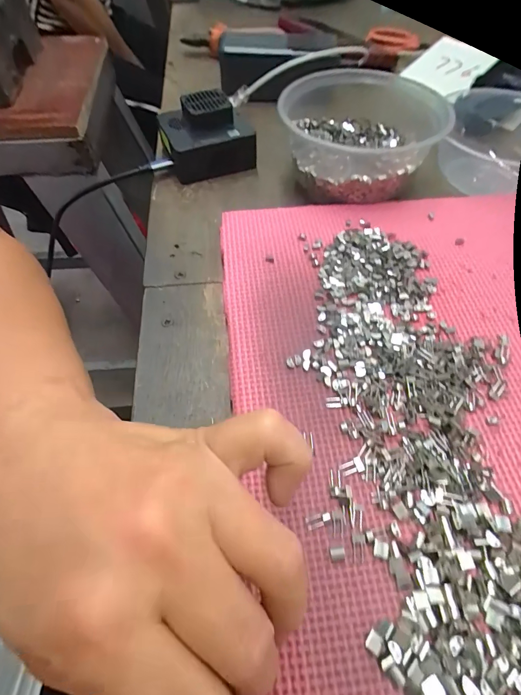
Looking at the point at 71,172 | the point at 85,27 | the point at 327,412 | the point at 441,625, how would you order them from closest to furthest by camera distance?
the point at 441,625 < the point at 327,412 < the point at 71,172 < the point at 85,27

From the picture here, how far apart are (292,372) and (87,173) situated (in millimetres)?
482

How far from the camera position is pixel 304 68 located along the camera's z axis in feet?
1.18

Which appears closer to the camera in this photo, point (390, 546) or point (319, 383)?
point (390, 546)

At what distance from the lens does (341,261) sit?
10.66 inches

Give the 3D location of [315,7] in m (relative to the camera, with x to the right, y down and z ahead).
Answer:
(0.104, -0.635, 0.701)

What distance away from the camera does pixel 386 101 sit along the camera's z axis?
1.170ft

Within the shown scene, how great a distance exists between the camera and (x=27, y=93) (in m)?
0.61

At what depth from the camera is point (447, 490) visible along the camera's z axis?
7.26 inches

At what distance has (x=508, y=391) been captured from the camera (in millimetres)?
219

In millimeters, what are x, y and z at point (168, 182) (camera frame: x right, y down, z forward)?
(-86, -155, 352)

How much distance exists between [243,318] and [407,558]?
15.9cm

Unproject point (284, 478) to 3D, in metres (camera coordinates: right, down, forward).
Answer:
(0.008, 0.045, 0.128)

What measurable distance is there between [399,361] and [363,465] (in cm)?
6.6

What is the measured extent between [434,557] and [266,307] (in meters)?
0.17

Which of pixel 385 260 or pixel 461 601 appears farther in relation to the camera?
pixel 385 260

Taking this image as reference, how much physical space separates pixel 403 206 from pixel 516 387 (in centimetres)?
17.1

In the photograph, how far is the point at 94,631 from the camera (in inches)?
3.47

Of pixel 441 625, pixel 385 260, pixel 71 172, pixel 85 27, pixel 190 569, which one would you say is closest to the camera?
pixel 190 569

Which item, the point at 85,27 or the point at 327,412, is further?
the point at 85,27

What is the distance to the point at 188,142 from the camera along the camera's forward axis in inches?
13.31

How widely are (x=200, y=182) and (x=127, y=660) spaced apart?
34.5 cm

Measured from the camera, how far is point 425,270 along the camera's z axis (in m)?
0.27
